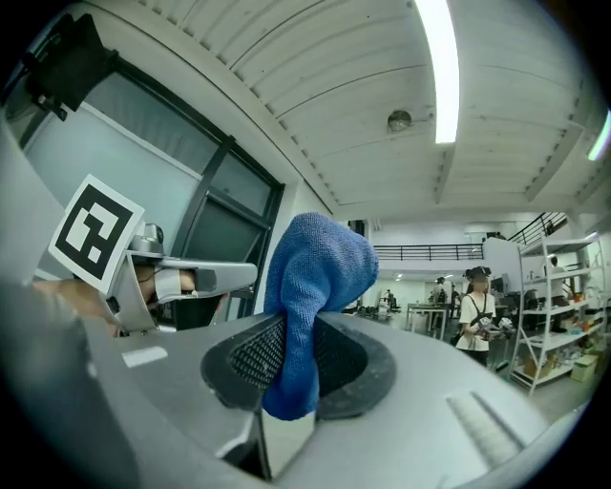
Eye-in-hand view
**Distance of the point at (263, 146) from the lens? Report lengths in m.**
About 1.287 m.

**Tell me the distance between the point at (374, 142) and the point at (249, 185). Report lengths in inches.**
About 58.4 in.

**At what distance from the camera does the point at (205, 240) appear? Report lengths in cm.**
About 115.8 cm.

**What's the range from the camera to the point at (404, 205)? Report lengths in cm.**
About 192.8 cm.

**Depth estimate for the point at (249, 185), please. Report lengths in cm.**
About 158.8 cm.

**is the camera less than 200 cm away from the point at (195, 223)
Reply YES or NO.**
YES.

